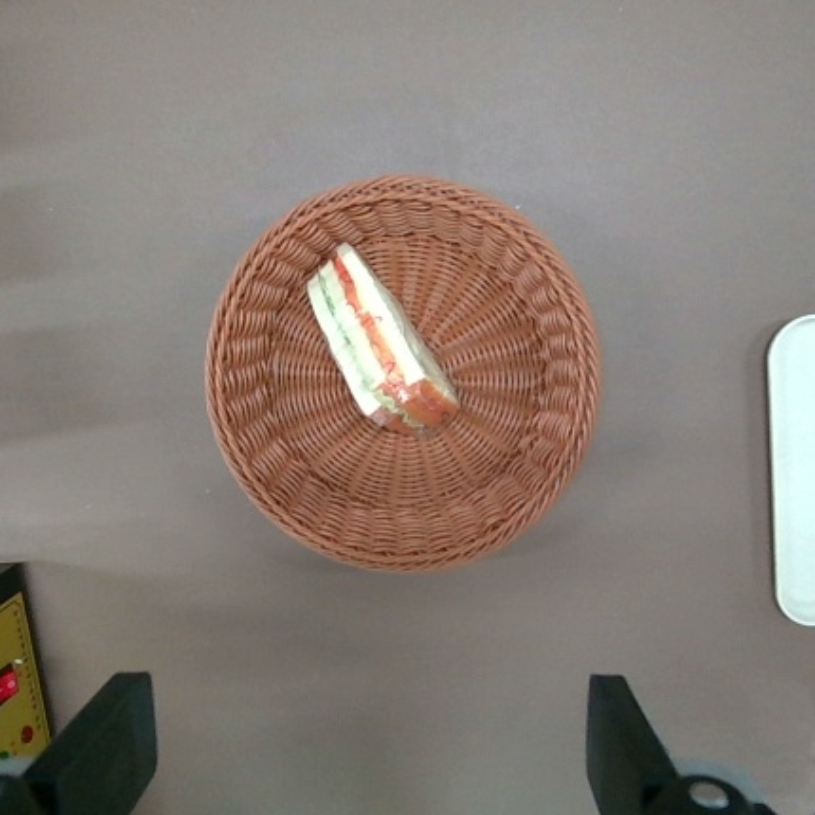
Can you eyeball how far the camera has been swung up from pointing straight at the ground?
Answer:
9°
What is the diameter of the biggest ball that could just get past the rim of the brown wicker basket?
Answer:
27.5 centimetres
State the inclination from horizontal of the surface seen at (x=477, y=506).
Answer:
44°
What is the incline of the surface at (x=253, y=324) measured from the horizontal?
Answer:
58°
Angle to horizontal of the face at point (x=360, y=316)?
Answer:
45°
